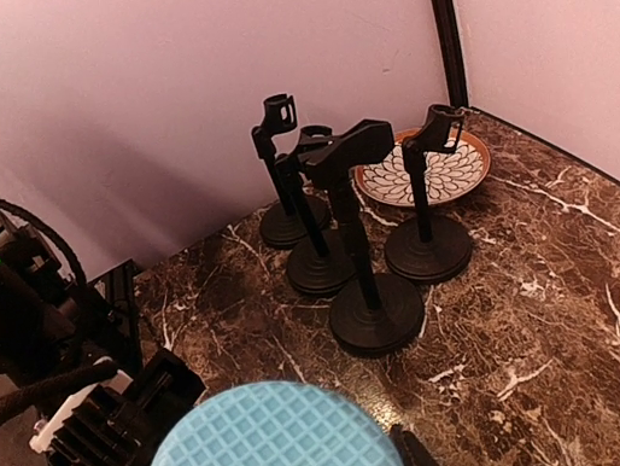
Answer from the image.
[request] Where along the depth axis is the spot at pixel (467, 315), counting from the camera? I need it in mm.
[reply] 426mm.
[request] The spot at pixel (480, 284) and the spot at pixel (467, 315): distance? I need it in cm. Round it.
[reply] 5cm.
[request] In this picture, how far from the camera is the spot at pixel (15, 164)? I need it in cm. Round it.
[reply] 53cm.
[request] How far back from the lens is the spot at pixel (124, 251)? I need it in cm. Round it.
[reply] 69cm.
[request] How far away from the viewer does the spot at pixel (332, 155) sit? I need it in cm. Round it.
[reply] 31cm.
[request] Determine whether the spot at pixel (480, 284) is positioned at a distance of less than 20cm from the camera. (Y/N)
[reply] N.
